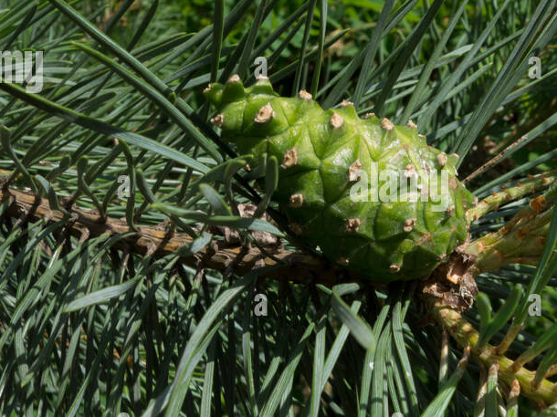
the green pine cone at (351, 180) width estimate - 2.2 centimetres.
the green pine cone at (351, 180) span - 4.5 centimetres.
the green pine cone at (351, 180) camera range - 13.2 centimetres.
